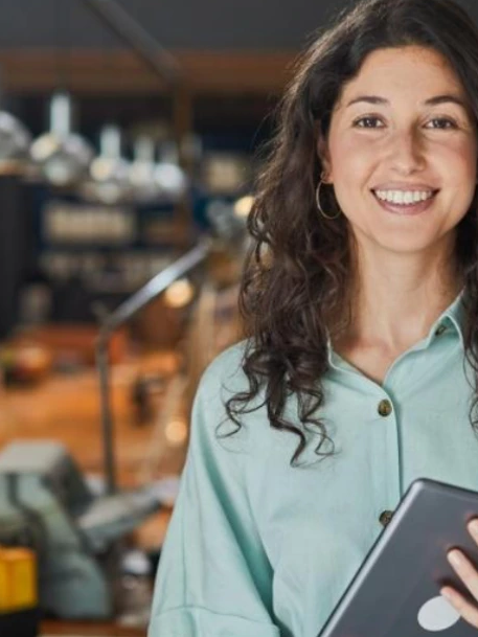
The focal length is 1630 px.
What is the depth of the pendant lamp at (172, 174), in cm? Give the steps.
Endpoints: (160, 147), (178, 200)
Real span: about 32.8 cm
Span in the image = sqrt((178 - 160)^2 + (200 - 147)^2) = 56 px
Distance from the camera = focal length * real span / span in the image = 1630 * 32.8 / 56 = 954.7 cm
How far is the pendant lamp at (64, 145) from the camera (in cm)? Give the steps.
Endpoints: (51, 95), (85, 178)
Real span: about 36.6 cm
Span in the image = sqrt((85 - 51)^2 + (178 - 95)^2) = 90 px
Distance from the camera = focal length * real span / span in the image = 1630 * 36.6 / 90 = 662.9 cm
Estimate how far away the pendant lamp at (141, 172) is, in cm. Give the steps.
Endpoints: (140, 135), (143, 200)
Real span: about 36.6 cm
Span in the image = sqrt((143 - 140)^2 + (200 - 135)^2) = 65 px
Distance from the camera = focal length * real span / span in the image = 1630 * 36.6 / 65 = 917.8 cm
